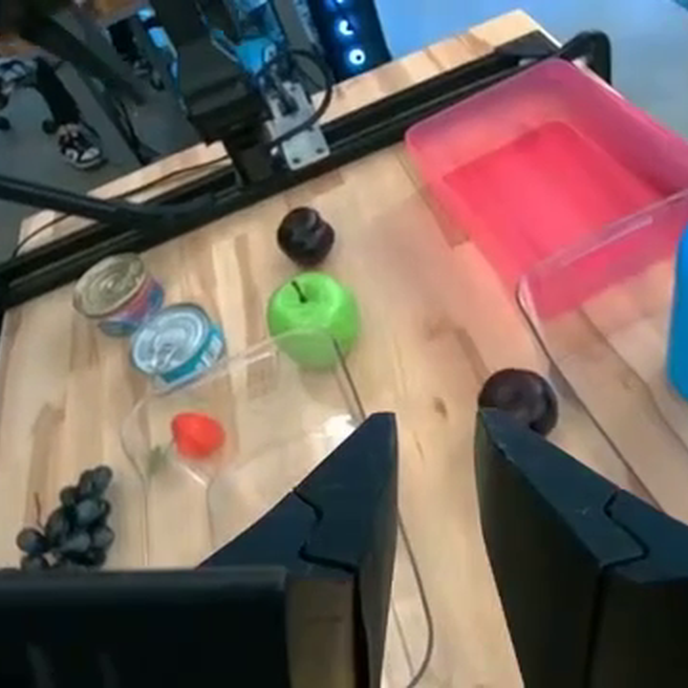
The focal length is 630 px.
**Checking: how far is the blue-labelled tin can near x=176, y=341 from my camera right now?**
approx. 0.586m

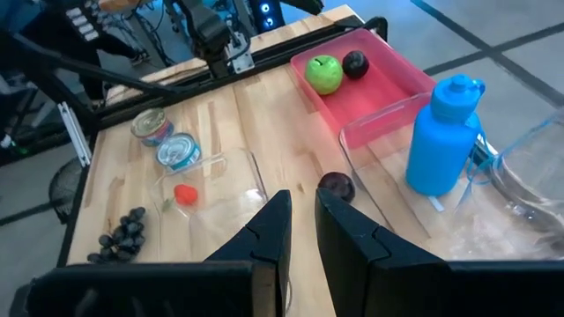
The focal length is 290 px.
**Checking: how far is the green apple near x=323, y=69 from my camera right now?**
approx. 0.580m

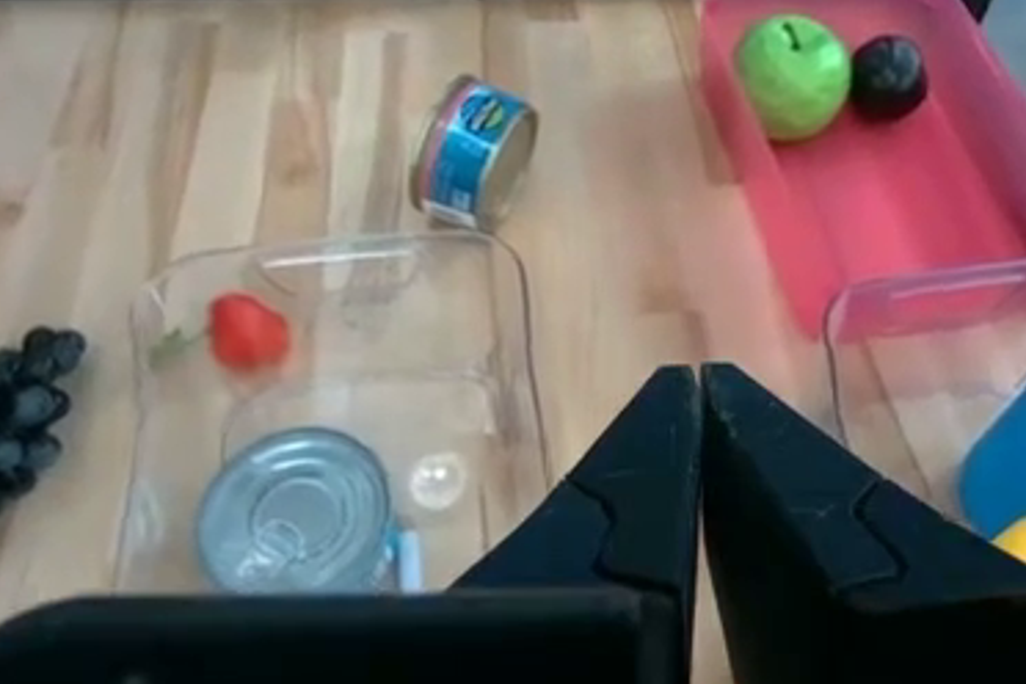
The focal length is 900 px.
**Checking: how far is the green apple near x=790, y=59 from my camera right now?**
approx. 0.571m

